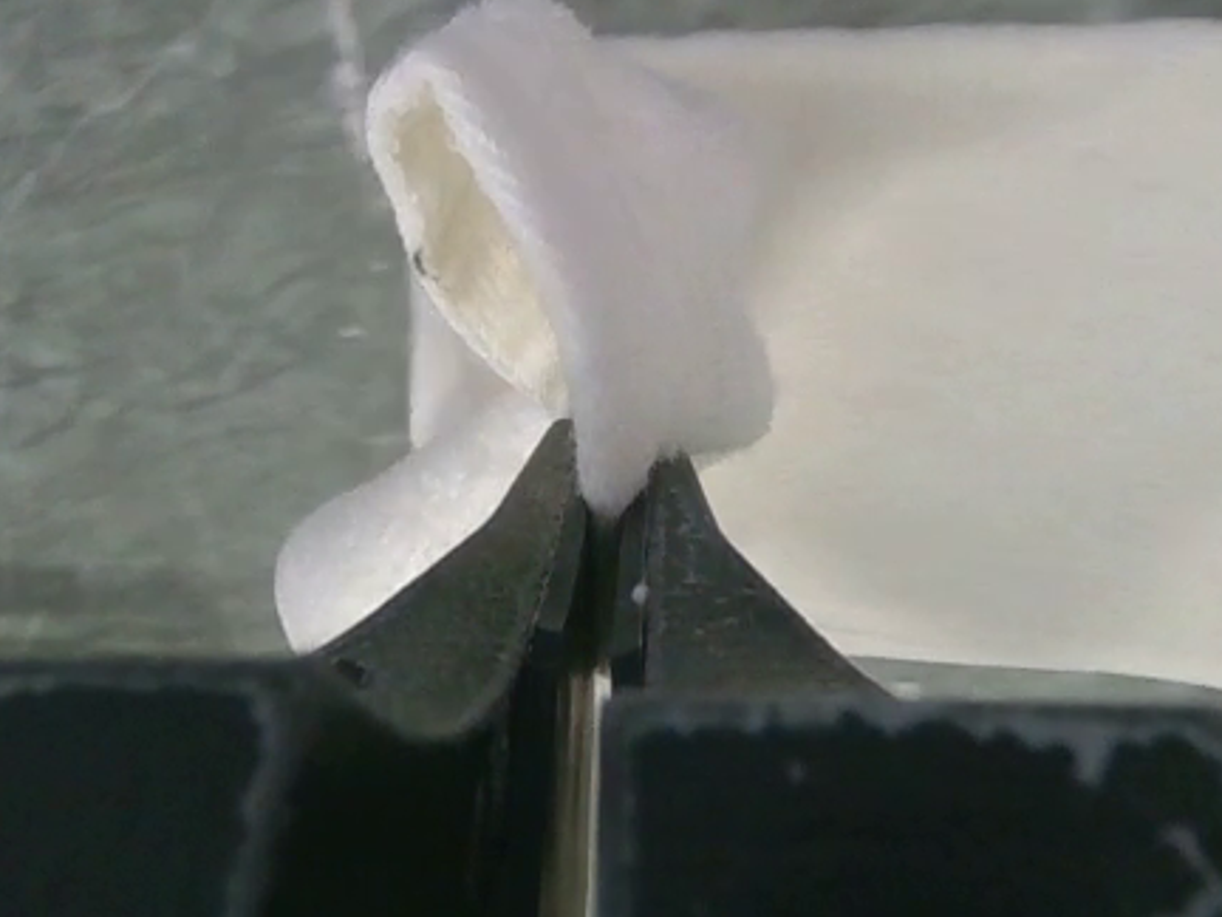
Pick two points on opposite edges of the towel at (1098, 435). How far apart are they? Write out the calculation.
Physical size ≈ 15.5 cm
Edge pixels: (1079, 669), (1132, 26)
Size in the image = √((1132 − 1079)² + (669 − 26)²) = 645 px
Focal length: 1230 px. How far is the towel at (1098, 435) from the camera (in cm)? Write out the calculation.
Depth = focal length × physical size / size in the image = 1230 × 15.5 / 645 = 29.6 cm
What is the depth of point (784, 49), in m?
0.29
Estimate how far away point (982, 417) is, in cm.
29.4
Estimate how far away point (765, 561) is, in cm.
32.4
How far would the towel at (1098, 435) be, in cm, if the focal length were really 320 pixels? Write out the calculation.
Depth = focal length × physical size / size in the image = 320 × 15.5 / 645 = 7.7 cm
